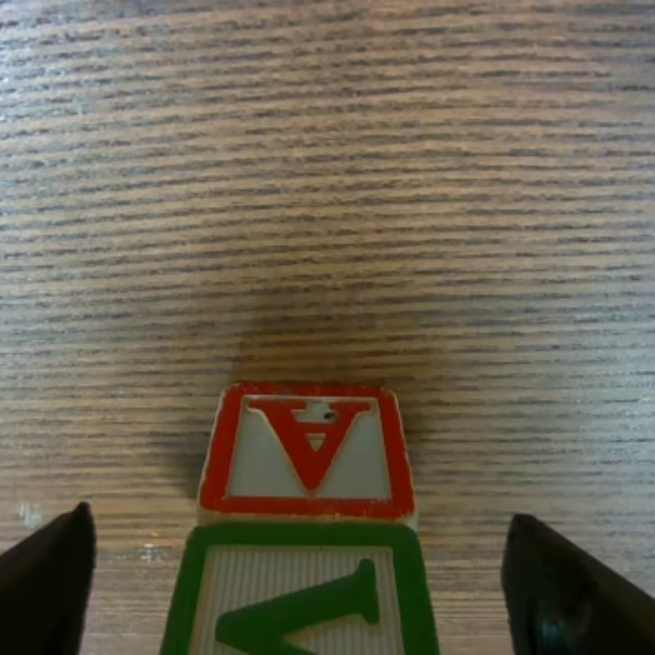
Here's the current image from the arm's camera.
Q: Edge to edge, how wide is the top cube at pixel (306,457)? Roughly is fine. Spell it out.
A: One inch
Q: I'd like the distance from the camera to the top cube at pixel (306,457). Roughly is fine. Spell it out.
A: Three inches
